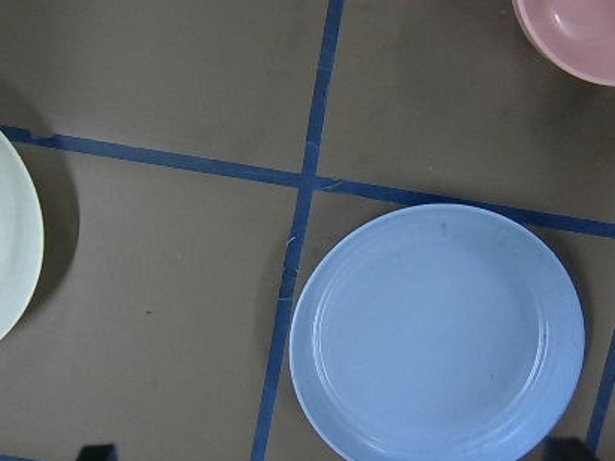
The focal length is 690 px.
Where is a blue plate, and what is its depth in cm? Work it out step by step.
Location: (436, 343)
Endpoints: (288, 346), (584, 346)
Apparent span = 584 - 288 = 296 px
True span ~ 20.2 cm
Depth = focal length * true span / apparent span = 690 * 20.2 / 296 = 47.1 cm
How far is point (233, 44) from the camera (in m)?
0.465
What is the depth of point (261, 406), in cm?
50.6
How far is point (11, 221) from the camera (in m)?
0.474
